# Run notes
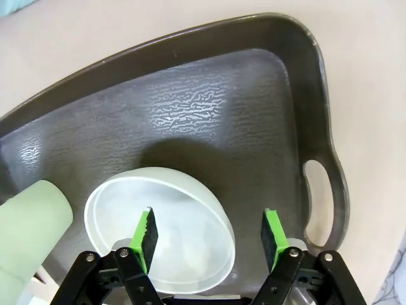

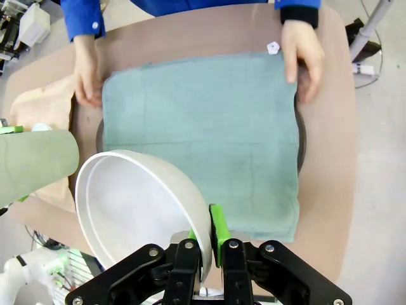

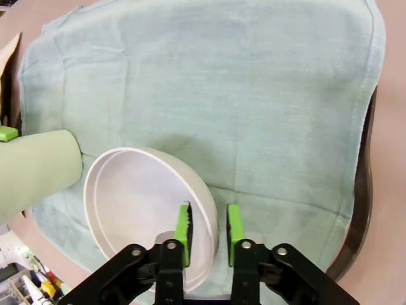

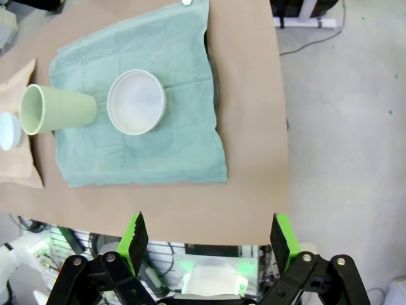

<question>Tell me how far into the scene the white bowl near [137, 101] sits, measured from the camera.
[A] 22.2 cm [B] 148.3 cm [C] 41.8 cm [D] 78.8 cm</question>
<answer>[C] 41.8 cm</answer>
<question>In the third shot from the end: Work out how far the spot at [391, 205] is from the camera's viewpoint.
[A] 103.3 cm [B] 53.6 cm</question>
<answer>[A] 103.3 cm</answer>
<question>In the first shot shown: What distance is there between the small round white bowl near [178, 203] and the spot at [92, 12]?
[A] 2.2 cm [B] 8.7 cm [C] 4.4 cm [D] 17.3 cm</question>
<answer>[D] 17.3 cm</answer>
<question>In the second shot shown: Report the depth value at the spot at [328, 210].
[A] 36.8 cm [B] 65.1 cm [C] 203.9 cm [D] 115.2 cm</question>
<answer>[A] 36.8 cm</answer>
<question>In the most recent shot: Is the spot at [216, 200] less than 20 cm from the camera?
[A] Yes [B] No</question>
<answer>[B] No</answer>
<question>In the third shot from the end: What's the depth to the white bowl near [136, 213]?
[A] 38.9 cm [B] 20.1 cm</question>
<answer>[B] 20.1 cm</answer>
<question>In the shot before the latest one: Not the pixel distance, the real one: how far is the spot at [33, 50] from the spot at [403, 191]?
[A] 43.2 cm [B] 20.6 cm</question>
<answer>[A] 43.2 cm</answer>
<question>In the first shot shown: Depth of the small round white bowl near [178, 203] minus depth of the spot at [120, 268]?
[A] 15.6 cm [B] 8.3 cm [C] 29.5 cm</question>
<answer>[B] 8.3 cm</answer>
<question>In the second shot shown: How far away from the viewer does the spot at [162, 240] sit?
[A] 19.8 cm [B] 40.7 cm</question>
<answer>[A] 19.8 cm</answer>
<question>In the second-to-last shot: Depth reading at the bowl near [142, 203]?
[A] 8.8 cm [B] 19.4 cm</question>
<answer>[B] 19.4 cm</answer>
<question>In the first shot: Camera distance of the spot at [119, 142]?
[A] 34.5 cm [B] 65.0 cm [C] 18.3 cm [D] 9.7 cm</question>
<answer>[C] 18.3 cm</answer>
